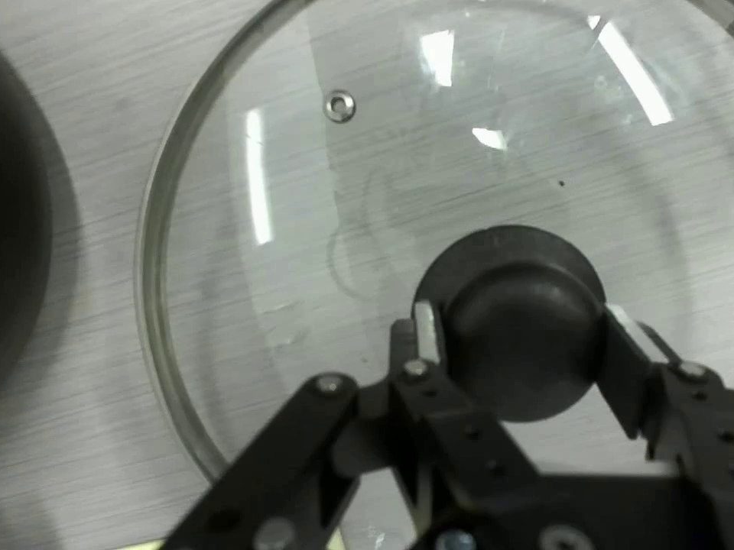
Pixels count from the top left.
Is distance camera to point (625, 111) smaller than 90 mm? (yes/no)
no
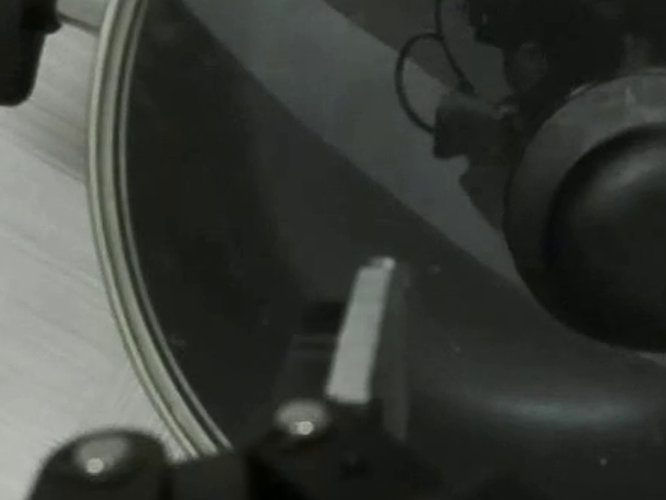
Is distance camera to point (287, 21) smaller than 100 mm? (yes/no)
no
